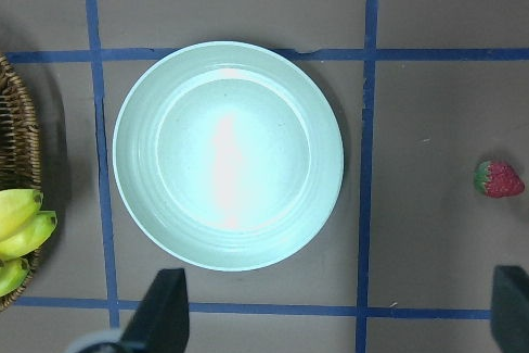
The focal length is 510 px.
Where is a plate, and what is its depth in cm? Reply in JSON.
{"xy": [230, 155], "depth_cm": 44.3}
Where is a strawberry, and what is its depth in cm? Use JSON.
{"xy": [497, 180], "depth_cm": 41.4}
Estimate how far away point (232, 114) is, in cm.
43.6
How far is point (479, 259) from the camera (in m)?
0.454
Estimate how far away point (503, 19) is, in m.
0.414
